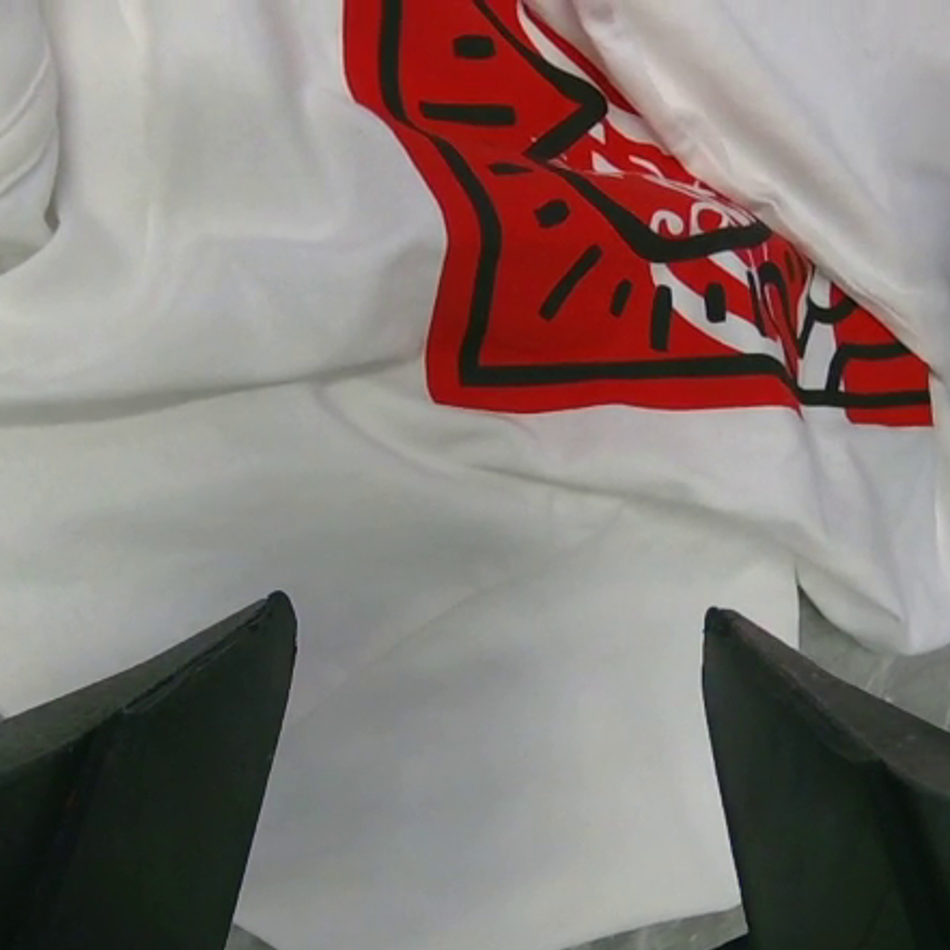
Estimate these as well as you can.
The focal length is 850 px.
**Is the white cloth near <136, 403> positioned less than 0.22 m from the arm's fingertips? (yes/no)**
Yes.

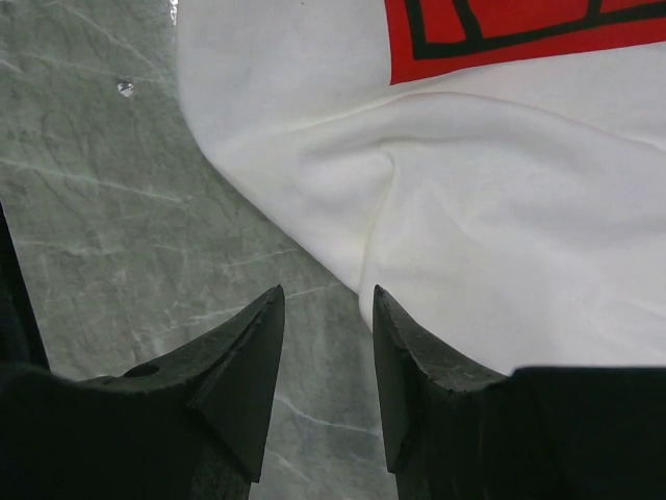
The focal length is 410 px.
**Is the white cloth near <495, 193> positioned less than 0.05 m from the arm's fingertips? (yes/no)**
No.

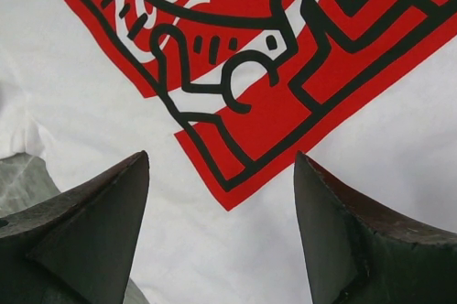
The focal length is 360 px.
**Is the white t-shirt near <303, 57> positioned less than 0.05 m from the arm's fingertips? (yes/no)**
No.

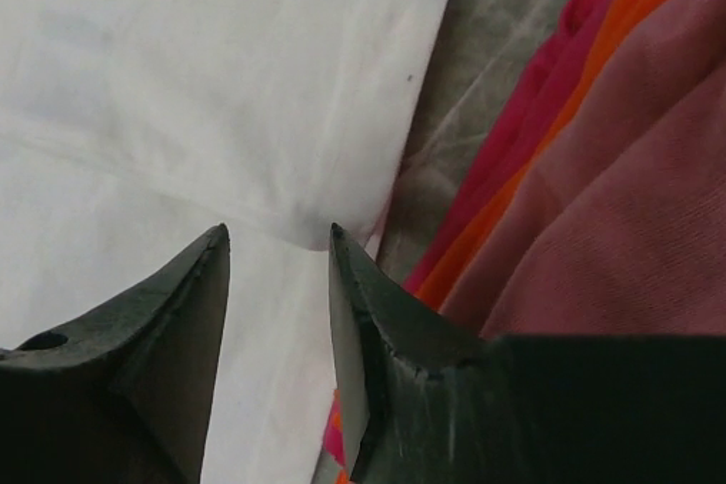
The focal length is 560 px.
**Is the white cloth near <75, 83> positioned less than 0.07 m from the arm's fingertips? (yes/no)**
No.

